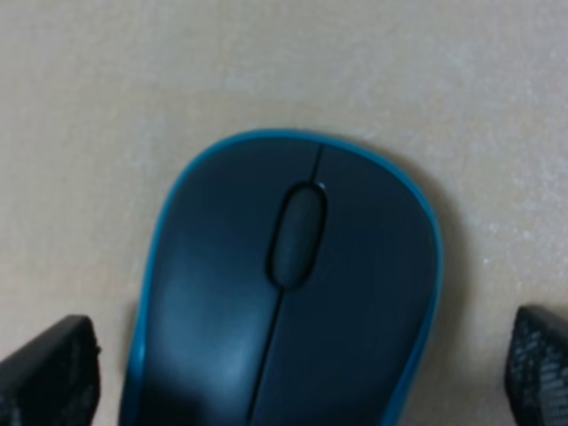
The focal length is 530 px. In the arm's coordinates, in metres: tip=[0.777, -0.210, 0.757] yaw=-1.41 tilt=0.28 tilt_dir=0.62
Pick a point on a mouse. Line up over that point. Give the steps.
Mouse: pixel (293, 283)
Spot straight below the gripper: (302, 353)
Error right in the picture: about -0.001 m
Error up in the picture: about 0.019 m
Picture right, in the arm's axes = (cos(yaw), sin(yaw)) = (cos(-1.41), sin(-1.41)) = (0.160, -0.987)
Picture up, in the arm's axes = (-sin(yaw), cos(yaw)) = (0.987, 0.160)
Move = error right * picture right + error up * picture up = -0.001 * (0.160, -0.987) + 0.019 * (0.987, 0.160) = (0.019, 0.004) m
New position = tip + move = (0.777, -0.210) + (0.019, 0.004) = (0.796, -0.206) m
Distance to move = sqrt(0.019^2 + 0.004^2) = 0.019 m
Already lined up (within 0.02 m)? 0.019 < 0.02, so yes
